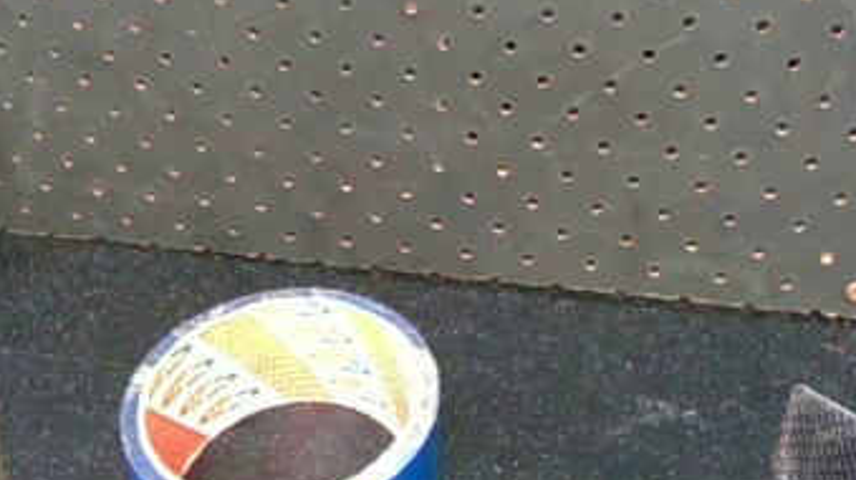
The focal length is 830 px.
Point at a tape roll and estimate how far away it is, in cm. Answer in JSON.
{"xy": [281, 430], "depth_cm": 28.9}
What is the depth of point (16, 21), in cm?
35.1
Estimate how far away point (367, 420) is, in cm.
29.1
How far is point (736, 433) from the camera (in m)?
0.283
